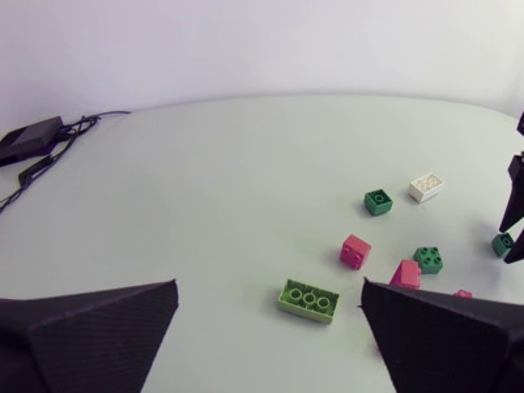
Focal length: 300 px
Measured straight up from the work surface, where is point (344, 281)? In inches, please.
0.0 in.
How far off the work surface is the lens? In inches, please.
12.2 in.
